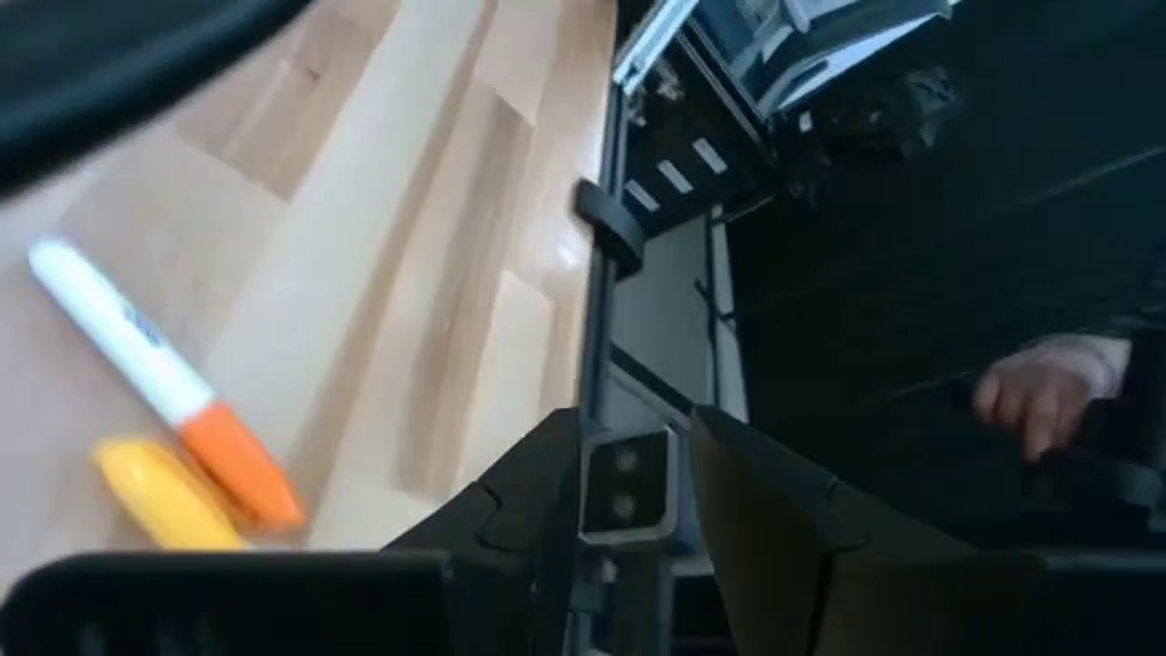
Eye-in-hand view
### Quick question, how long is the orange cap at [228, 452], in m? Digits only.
0.036

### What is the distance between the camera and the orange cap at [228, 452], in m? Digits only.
0.147

